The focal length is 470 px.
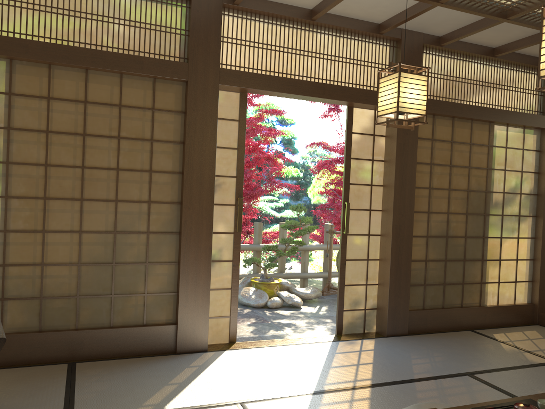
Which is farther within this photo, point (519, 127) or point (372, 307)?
point (519, 127)

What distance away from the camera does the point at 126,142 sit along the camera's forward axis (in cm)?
374

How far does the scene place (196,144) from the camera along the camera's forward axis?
386 cm

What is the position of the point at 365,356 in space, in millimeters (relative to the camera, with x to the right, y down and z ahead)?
(787, 1283, 3999)

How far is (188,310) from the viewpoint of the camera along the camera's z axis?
3.88 metres

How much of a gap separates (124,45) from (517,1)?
123 inches

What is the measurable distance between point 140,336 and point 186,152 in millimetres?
1521

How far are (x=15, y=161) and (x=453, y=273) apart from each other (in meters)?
4.24

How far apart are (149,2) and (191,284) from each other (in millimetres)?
2295

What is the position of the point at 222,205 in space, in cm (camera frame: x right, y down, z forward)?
(-44, 1, 416)

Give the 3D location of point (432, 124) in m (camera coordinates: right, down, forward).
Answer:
(1.65, -0.82, 4.84)

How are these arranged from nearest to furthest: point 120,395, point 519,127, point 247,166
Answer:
point 120,395
point 519,127
point 247,166

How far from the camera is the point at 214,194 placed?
13.6ft

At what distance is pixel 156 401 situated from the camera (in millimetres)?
2961

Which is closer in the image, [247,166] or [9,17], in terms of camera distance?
[9,17]

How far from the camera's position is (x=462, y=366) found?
3850mm

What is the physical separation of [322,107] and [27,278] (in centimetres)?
862

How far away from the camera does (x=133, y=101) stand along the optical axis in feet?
12.3

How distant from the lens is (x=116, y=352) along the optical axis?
12.2ft

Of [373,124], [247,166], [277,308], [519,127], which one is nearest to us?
[373,124]

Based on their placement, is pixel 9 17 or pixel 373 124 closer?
pixel 9 17

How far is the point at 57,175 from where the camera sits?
356 centimetres

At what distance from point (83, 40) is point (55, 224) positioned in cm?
142
